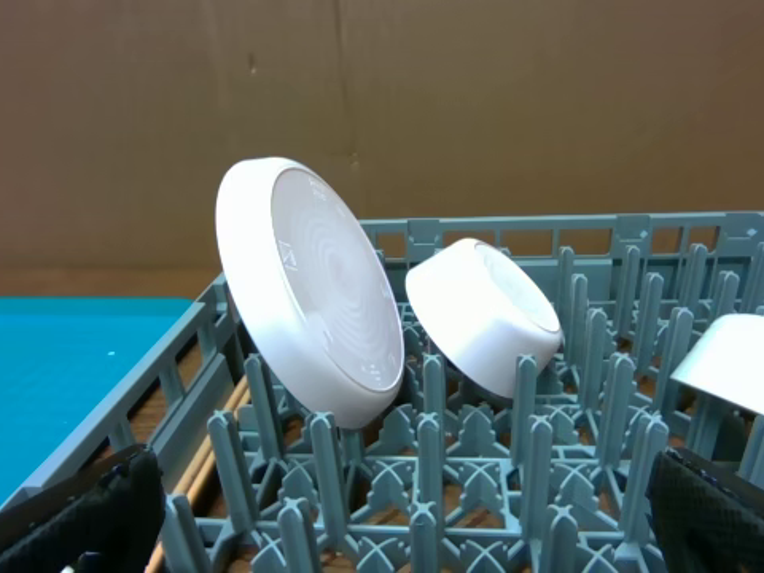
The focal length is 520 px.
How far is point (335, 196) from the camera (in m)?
0.375
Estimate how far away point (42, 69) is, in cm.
58.9
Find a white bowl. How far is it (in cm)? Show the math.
Position in the image: (303, 268)
Endpoints: (246, 161), (373, 416)
Span in the image = √((373 − 246)² + (416 − 161)²) = 285 px
Actual span ≈ 16.6 cm
Depth = focal length × actual span / span in the image = 520 × 16.6 / 285 = 30.3 cm
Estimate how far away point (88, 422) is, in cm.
24.5
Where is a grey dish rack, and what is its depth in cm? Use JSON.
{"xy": [543, 456], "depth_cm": 24.5}
